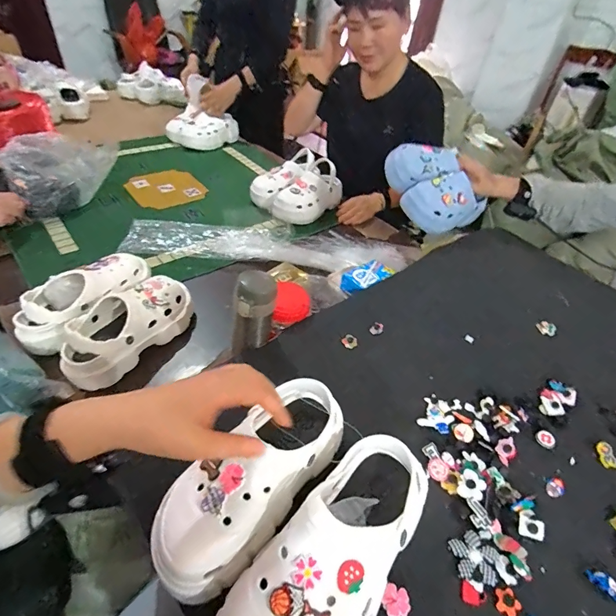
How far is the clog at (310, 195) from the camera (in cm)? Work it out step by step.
Opposite edges: (275, 217), (334, 165)
Actual span ≈ 23.4 cm
Span in the image = √((334 - 275)² + (217 - 165)²) = 79 px
Focal length ≈ 380 px
Distance = focal length × actual span / span in the image = 380 × 23.4 / 79 = 112.6 cm
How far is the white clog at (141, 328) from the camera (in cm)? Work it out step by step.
Opposite edges: (63, 375), (184, 284)
Actual span ≈ 27.8 cm
Span in the image = √((184 - 63)² + (375 - 284)²) = 151 px
Distance = focal length × actual span / span in the image = 380 × 27.8 / 151 = 70.0 cm
